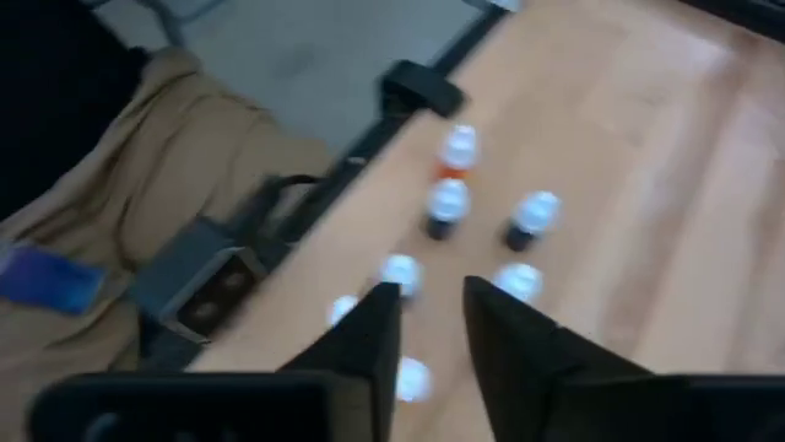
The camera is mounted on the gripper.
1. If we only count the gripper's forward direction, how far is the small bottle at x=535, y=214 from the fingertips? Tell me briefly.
92 mm along the approach axis.
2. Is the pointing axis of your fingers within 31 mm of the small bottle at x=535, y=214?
no
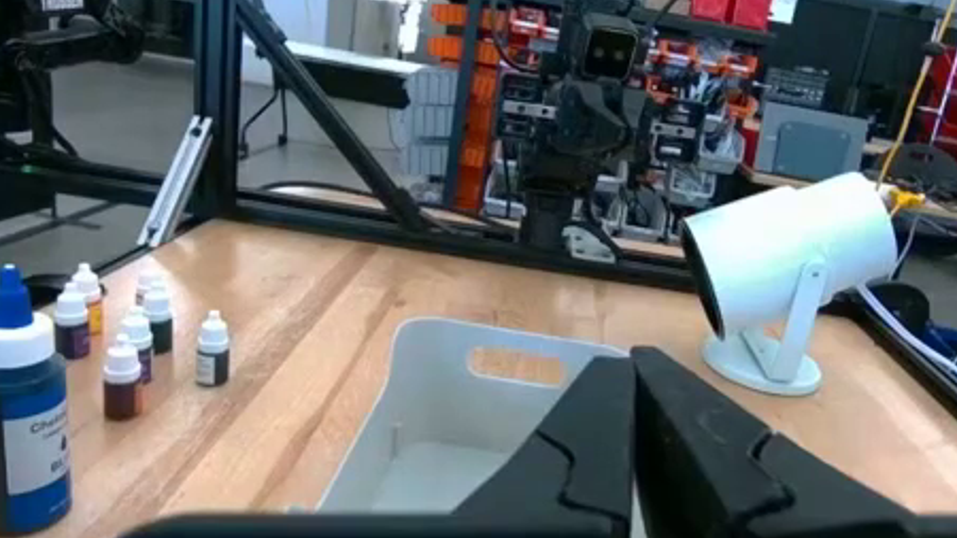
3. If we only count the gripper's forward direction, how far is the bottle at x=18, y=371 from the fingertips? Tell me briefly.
150 mm along the approach axis.
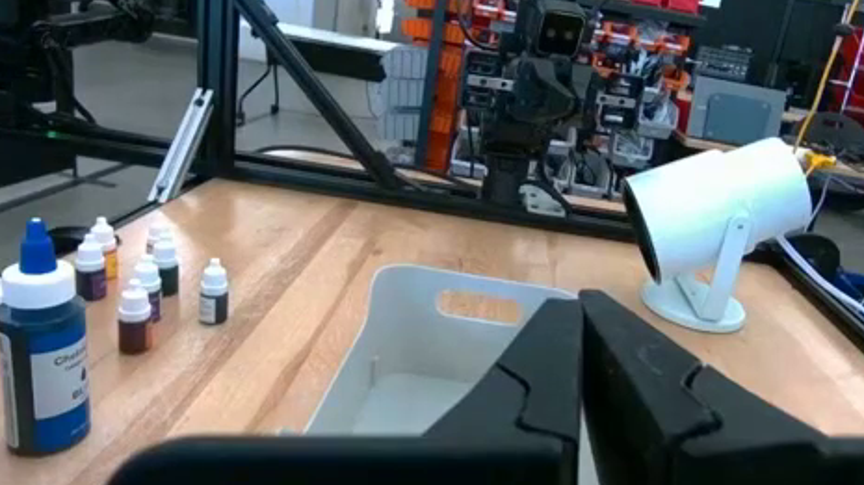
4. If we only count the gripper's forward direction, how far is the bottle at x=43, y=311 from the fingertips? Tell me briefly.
150 mm along the approach axis.
